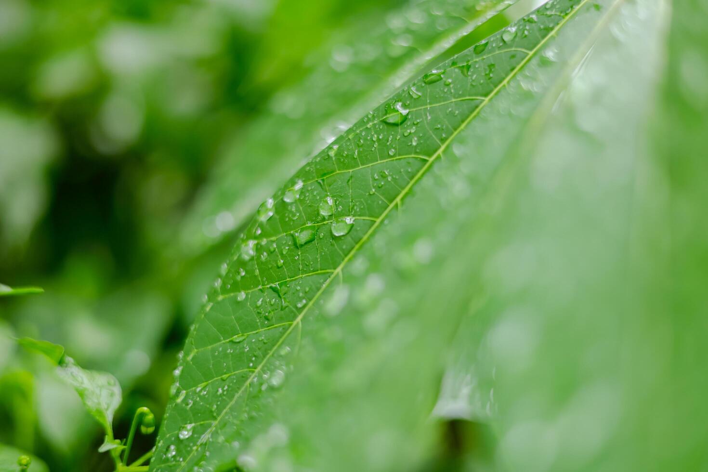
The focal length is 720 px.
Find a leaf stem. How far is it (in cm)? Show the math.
Position in the image: (132, 431)
Endpoints: (122, 469), (142, 406)
Apparent size = sqrt((142 - 122)^2 + (469 - 406)^2) = 66 px
Real size: about 1.2 cm
Distance = focal length * real size / apparent size = 720 * 1.2 / 66 = 13.1 cm
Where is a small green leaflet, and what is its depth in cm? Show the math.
Position in the image: (83, 382)
Endpoints: (21, 337), (114, 411)
Apparent size = sqrt((114 - 21)^2 + (411 - 337)^2) = 119 px
Real size: about 2.2 cm
Distance = focal length * real size / apparent size = 720 * 2.2 / 119 = 13.3 cm
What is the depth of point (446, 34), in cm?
16.1
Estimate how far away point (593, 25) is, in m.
0.119
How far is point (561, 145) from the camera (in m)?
0.103
